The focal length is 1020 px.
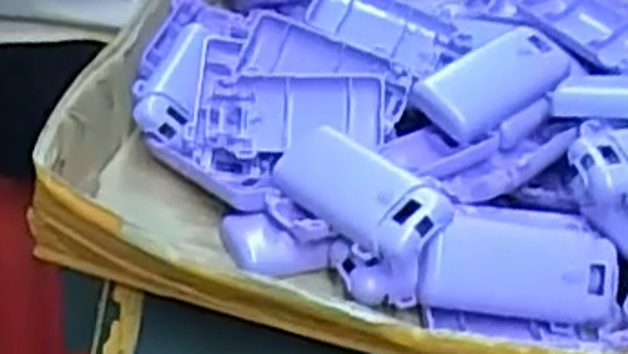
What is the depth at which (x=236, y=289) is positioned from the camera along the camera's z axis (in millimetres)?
459

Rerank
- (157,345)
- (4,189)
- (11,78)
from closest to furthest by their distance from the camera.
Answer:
(157,345) → (11,78) → (4,189)

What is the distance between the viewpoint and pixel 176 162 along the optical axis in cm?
56.1

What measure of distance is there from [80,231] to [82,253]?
0.63 inches

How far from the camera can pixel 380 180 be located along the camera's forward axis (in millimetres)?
496

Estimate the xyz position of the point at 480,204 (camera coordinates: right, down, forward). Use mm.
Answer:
(83, 14, 514)

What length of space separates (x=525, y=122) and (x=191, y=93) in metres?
0.187

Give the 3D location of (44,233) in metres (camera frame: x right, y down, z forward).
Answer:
(-0.132, 0.027, 0.501)

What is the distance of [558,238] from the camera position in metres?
0.492

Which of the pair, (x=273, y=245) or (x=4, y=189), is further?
(x=4, y=189)

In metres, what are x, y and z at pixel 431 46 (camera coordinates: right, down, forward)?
(0.069, -0.077, 0.602)

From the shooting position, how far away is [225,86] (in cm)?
57.2

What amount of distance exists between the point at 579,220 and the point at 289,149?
15.2 cm

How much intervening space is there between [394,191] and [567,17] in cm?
21.3

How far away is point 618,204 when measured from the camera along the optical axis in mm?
483

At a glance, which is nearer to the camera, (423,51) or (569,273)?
(569,273)

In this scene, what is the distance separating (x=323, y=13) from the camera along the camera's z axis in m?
0.603

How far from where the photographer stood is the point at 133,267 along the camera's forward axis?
0.485 m

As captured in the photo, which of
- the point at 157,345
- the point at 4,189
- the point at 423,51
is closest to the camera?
the point at 157,345

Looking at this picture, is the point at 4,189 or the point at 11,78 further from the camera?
the point at 4,189

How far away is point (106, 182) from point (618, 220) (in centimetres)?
27.0

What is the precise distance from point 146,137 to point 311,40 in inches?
4.24

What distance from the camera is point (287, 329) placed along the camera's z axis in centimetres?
48.9
